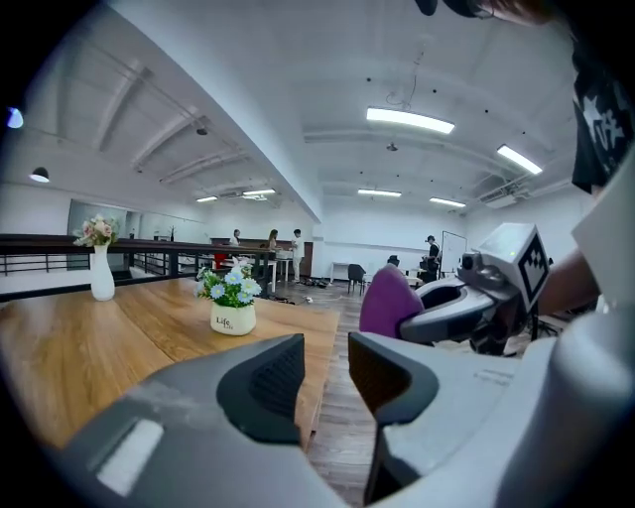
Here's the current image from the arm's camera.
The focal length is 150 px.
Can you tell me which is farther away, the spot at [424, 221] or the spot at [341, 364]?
the spot at [424, 221]
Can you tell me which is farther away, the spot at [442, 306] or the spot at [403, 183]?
the spot at [403, 183]
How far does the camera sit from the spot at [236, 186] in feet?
approx. 14.9 ft
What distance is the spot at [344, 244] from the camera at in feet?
approx. 16.5 ft
